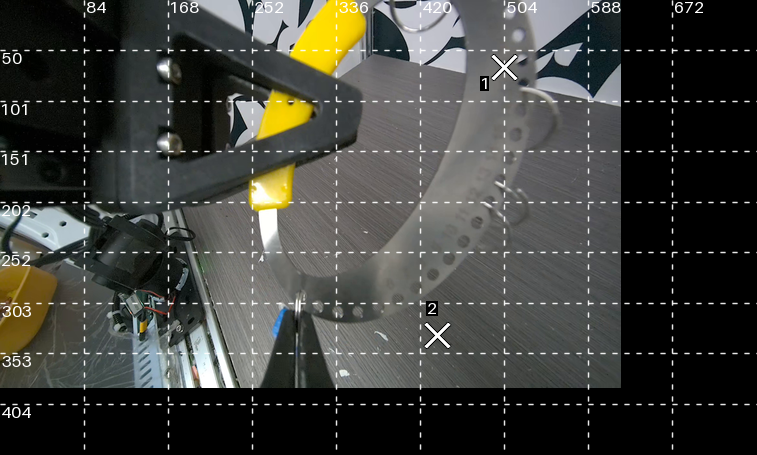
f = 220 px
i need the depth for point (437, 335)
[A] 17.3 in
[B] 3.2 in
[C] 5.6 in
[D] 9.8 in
[D] 9.8 in

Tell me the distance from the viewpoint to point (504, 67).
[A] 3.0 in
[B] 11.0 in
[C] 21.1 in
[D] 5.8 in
[A] 3.0 in

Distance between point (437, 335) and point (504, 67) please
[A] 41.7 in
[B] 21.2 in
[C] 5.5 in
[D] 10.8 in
[D] 10.8 in

